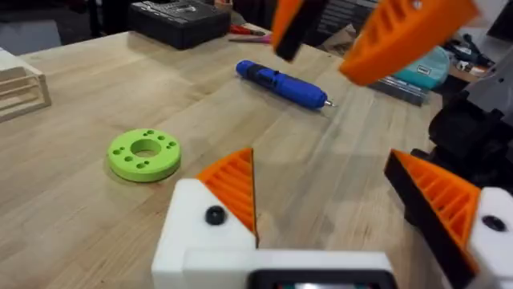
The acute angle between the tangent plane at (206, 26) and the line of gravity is 7 degrees.
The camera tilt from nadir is 54 degrees.
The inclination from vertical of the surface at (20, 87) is 8 degrees.
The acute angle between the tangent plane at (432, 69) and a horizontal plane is 38 degrees.
